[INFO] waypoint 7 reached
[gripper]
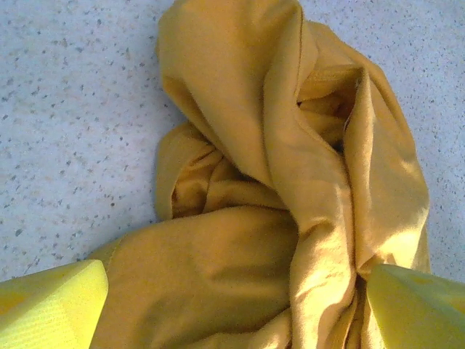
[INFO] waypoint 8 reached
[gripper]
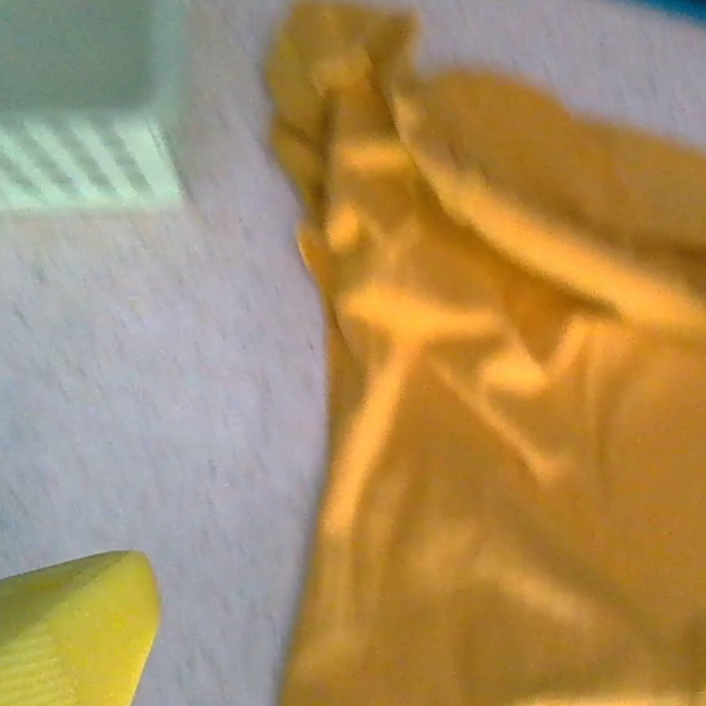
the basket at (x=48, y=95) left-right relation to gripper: left
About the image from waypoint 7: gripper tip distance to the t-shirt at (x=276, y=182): 2.7in
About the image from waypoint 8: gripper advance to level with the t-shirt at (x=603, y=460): 7.5in
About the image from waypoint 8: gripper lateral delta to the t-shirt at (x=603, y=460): 3.0in right
